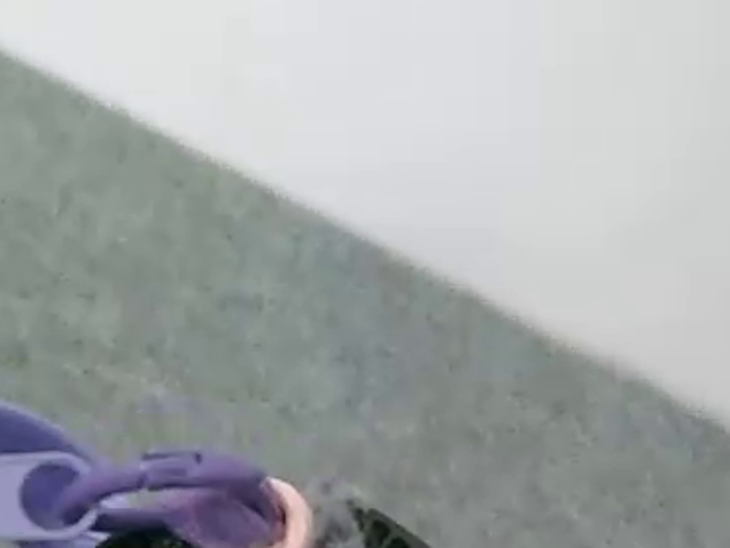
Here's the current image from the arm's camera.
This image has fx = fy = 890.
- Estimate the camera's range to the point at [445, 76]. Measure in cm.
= 42.9
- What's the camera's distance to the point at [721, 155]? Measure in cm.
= 41.4
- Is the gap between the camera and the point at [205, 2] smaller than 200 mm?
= No.
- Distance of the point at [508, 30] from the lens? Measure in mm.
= 408
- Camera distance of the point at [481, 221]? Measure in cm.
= 46.9
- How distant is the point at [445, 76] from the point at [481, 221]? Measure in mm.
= 79
